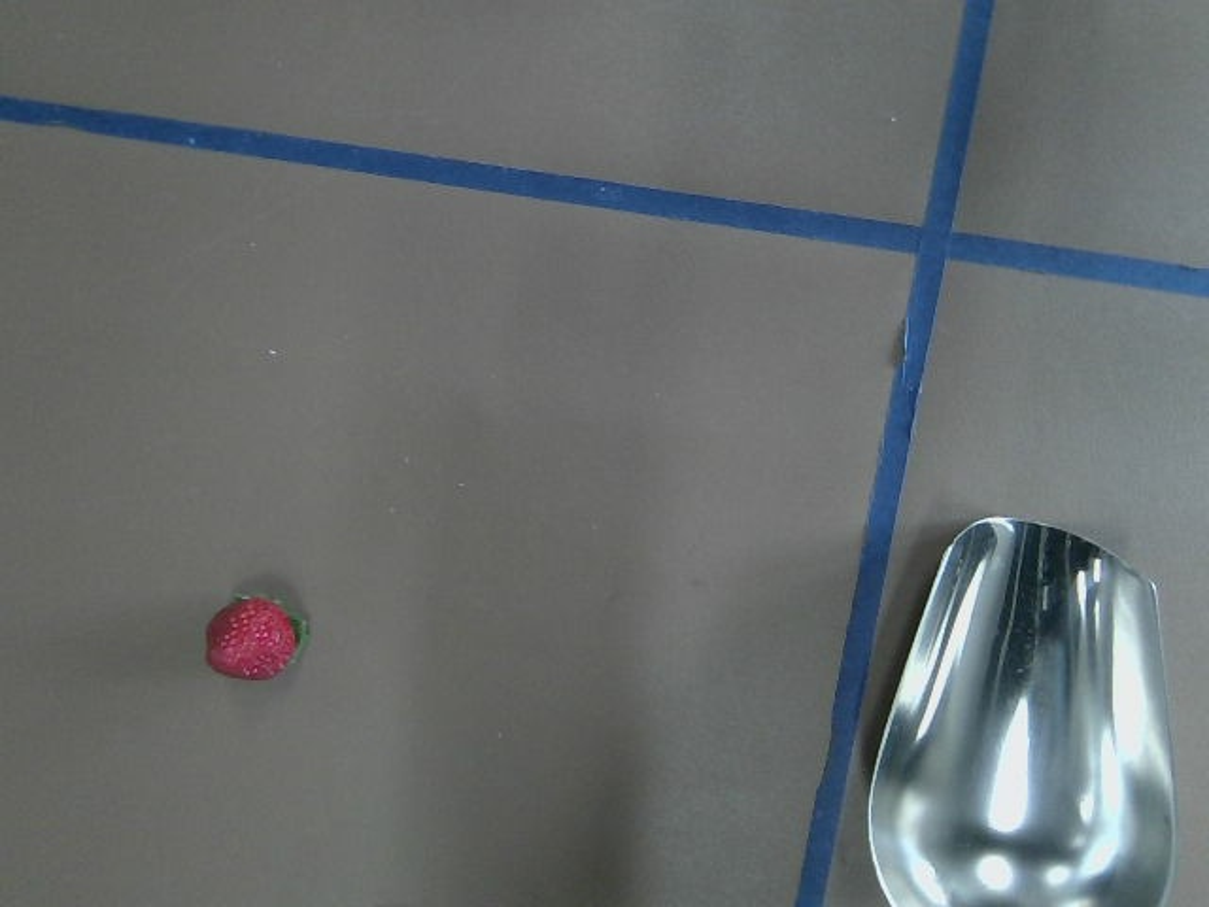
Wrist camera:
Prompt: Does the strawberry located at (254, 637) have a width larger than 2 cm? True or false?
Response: true

